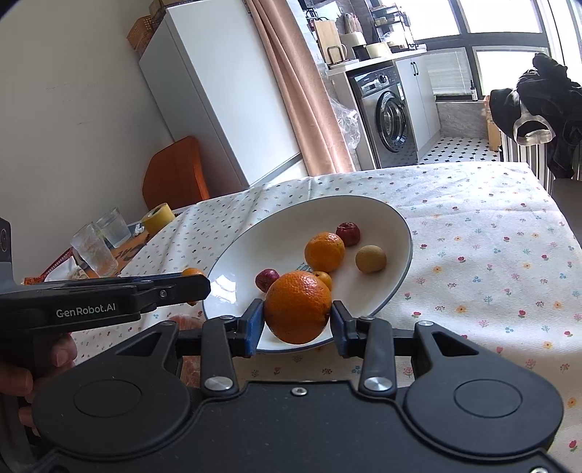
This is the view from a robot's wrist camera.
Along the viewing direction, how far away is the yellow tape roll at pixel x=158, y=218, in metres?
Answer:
about 0.572 m
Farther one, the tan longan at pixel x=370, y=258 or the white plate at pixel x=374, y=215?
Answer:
the white plate
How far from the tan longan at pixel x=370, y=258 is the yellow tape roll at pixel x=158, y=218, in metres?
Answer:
about 0.522 m
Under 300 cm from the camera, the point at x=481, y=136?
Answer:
yes
